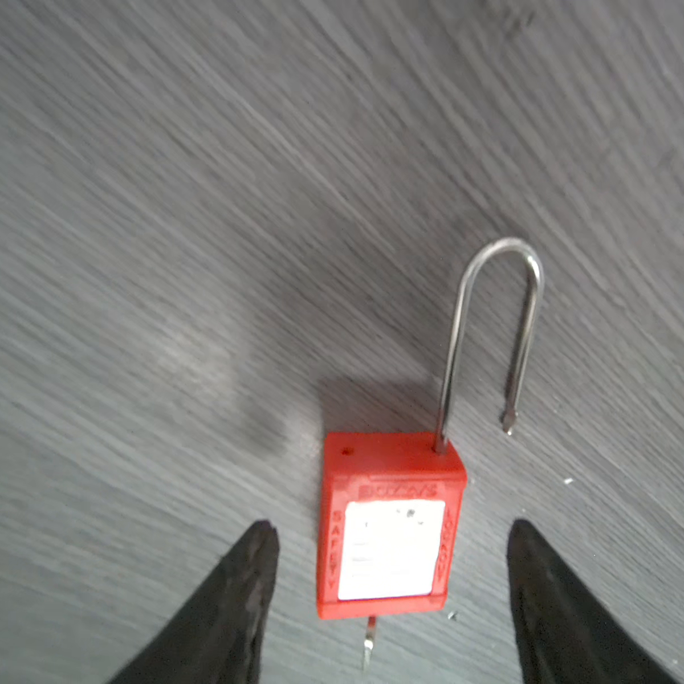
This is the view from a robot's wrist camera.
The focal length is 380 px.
1. Does the bare shackle at pixel (511,243) come after or before the image centre in a left-to-right scan?
after
2. Which side of the bare shackle at pixel (511,243), right or left in the camera view, faces away from the red padlock at pixel (393,478)?
right
3. With y growing downward, would a filter keeping objects whose y is smaller than the y of the red padlock at pixel (393,478) keep the bare shackle at pixel (511,243)?
yes
